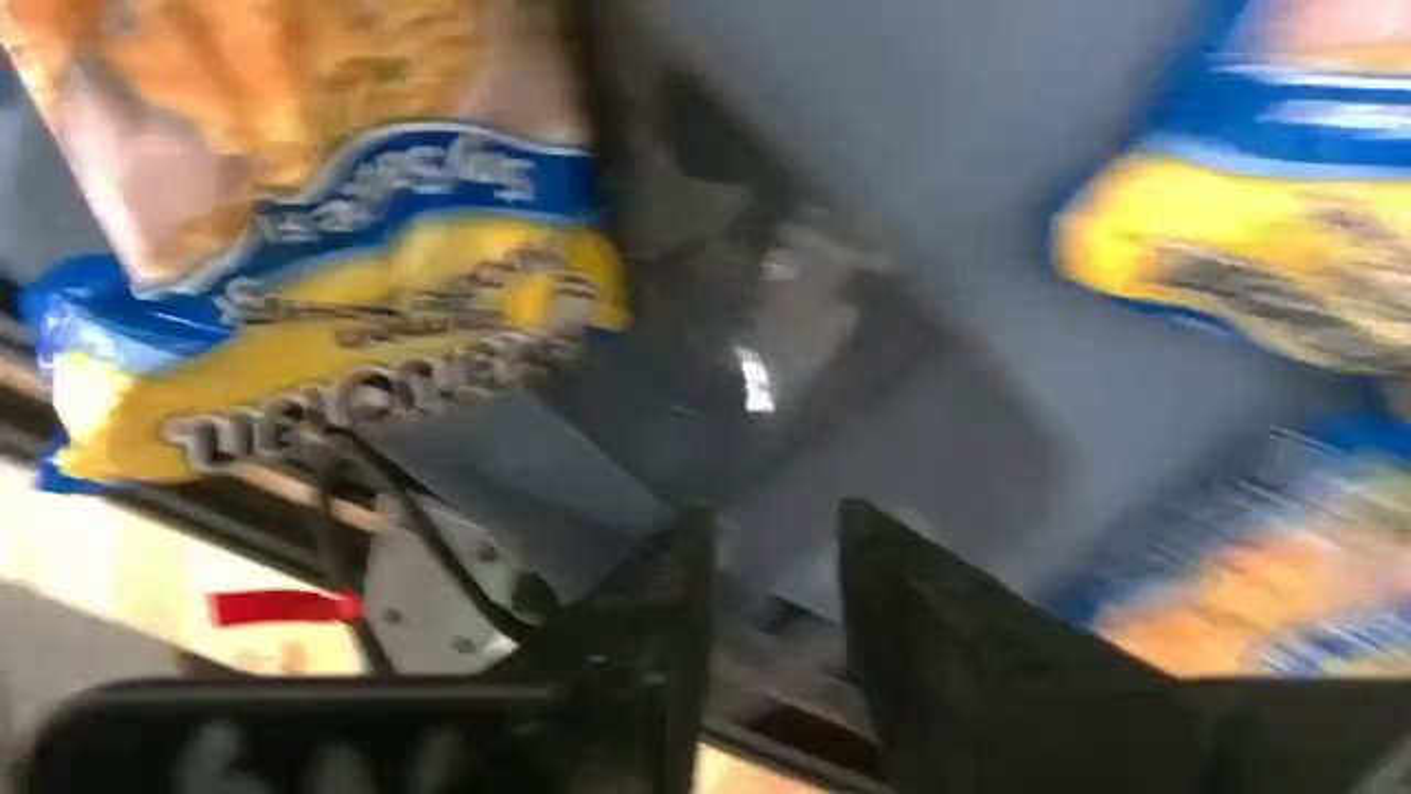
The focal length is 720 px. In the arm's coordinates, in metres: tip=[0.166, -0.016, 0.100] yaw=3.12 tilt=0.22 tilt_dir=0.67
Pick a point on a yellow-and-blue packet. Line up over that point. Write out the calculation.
Yellow-and-blue packet: pixel (331, 290)
Spot straight below the gripper: (813, 294)
Error right in the image ≈ -0.081 m
Error up in the image ≈ 0.028 m
Image right, in the arm's axes = (cos(yaw), sin(yaw)) = (cos(3.12), sin(3.12)) = (-1.000, 0.022)
Image up, in the arm's axes = (-sin(yaw), cos(yaw)) = (-0.022, -1.000)
Move = error right × image right + error up × image up = -0.081 × (-1.000, 0.022) + 0.028 × (-0.022, -1.000) = (0.080, -0.030) m
Goal = tip + move = (0.166, -0.016) + (0.080, -0.030) = (0.246, -0.046) m
Distance to move = √(0.080² + (-0.030)²) = 0.085 m
Lined up before moving (within 0.02 m)? 0.085 ≥ 0.02, so no
